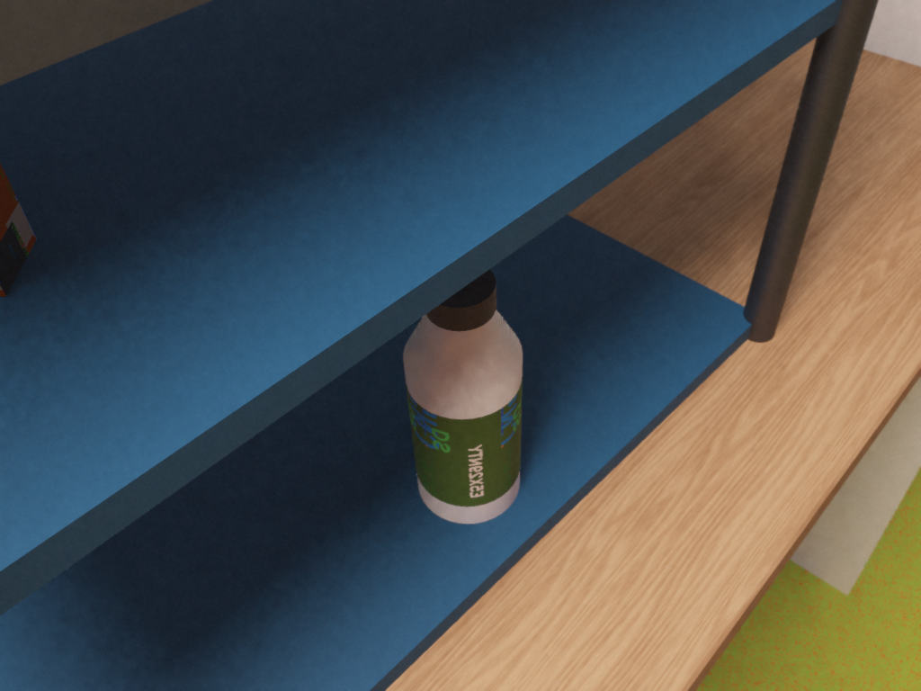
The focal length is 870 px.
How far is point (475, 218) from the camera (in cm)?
27.9
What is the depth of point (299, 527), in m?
0.44
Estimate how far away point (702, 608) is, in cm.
41.2
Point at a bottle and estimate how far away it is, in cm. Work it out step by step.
Position in the image: (466, 405)
Edge pixels: (409, 404), (520, 392)
Size in the image = √((520 - 409)² + (404 - 392)²) = 112 px
Real size ≈ 5.0 cm
Depth = focal length · real size / size in the image = 870 · 5.0 / 112 = 38.8 cm
